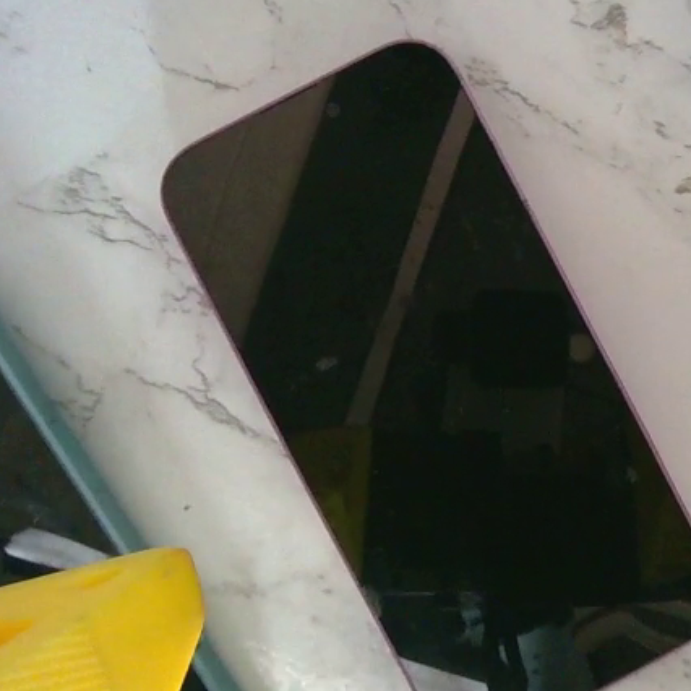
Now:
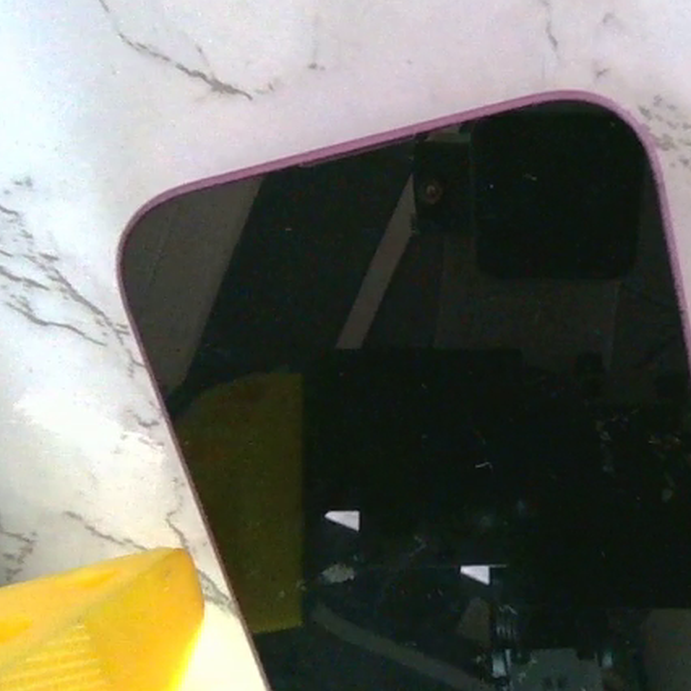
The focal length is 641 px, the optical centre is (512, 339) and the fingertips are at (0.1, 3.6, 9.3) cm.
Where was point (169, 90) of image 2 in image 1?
[191, 93]
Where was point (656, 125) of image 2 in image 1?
[475, 73]
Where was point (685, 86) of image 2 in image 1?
[488, 49]
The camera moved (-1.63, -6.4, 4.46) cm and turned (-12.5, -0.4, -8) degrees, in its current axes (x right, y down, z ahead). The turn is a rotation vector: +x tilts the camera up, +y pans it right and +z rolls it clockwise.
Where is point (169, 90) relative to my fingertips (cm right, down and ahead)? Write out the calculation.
Match in image 1: (191, 93)
Lens distortion: small
Without the rotation = (191, 93) rotated by (12.5, 0.4, 8) degrees = (208, -134)
Parallax in y = -134 − 90 = -224 px
Pixels from centre = -134 − 339 = -473 px
Depth = (focal length × move down − pixels from centre × move ahead) ÷ parallax = (641 × (-6.4) − (-473) × 4.46) ÷ (-224) = (-4102.4 − (-2109.58)) ÷ (-224) = -1992.82 ÷ (-224) = 8.9 cm
Right of the camera = (x − centre x) × depth ÷ focal length = (169 − 512) × 8.9 ÷ 641 = -4.8 cm
Down from the camera = (y − centre y) × depth ÷ focal length = (90 − 339) × 8.9 ÷ 641 = -3.5 cm
From the fingertips = (right, down, depth) − fingertips = (-4.8, -3.5, 8.9) − (0.1, 3.6, 9.3) = (-4.9, -7.1, -0.4) cm
Between the fingers? no
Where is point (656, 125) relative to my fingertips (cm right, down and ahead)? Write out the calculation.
Match in image 1: (475, 73)
Lens distortion: small
Without the rotation = (475, 73) rotated by (12.5, 0.4, 8) degrees = (528, -113)
Parallax in y = -113 − 125 = -238 px
Pixels from centre = -113 − 339 = -452 px
Depth = (focal length × move down − pixels from centre × move ahead) ÷ parallax = (641 × (-6.4) − (-452) × 4.46) ÷ (-238) = (-4102.4 − (-2015.92)) ÷ (-238) = -2086.48 ÷ (-238) = 8.8 cm
Right of the camera = (x − centre x) × depth ÷ focal length = (656 − 512) × 8.8 ÷ 641 = 2.0 cm
Down from the camera = (y − centre y) × depth ÷ focal length = (125 − 339) × 8.8 ÷ 641 = -2.9 cm
From the fingertips = (right, down, depth) − fingertips = (2.0, -2.9, 8.8) − (0.1, 3.6, 9.3) = (1.9, -6.5, -0.5) cm
Between the fingers? no
